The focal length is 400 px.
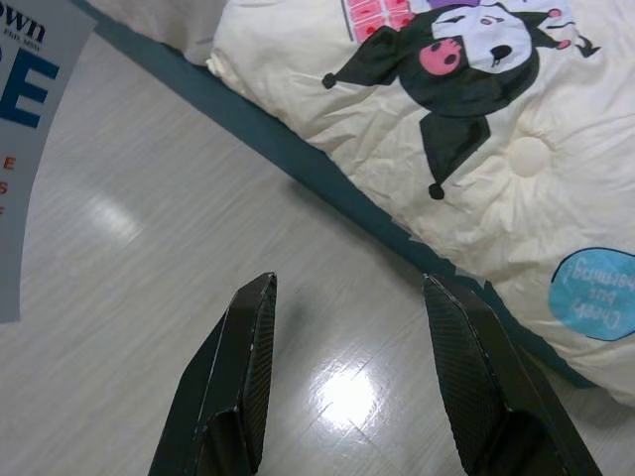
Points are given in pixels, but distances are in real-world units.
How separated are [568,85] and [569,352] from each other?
252 millimetres

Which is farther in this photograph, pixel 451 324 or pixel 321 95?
pixel 321 95

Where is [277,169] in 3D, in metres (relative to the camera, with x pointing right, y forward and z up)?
(-0.094, 0.934, 0.154)

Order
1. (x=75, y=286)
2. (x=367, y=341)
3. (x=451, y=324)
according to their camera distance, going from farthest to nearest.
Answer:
(x=75, y=286) > (x=367, y=341) > (x=451, y=324)

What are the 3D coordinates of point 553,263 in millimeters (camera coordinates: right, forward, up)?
(213, 367, -25)

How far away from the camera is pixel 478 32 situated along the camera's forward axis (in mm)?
397

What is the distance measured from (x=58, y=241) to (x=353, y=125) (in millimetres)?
843

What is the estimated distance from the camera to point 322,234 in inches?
32.86

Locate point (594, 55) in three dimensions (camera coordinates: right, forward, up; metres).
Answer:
(0.255, 0.374, 0.167)

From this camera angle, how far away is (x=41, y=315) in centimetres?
87.3

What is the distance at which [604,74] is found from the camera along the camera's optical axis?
365 millimetres

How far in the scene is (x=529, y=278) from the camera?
1.262ft

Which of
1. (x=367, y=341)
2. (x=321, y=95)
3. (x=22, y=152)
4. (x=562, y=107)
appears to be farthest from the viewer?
(x=367, y=341)

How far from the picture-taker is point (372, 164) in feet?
1.484

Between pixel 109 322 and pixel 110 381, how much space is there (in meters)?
0.122

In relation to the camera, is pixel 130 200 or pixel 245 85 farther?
pixel 130 200

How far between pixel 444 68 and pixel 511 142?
0.097m

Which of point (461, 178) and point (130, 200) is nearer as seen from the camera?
point (461, 178)

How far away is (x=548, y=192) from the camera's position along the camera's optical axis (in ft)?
1.192

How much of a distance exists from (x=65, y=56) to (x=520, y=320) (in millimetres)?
447

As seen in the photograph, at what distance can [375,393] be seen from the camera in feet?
2.229

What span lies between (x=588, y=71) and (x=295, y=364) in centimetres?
59.9

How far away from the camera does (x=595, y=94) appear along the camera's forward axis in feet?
1.183
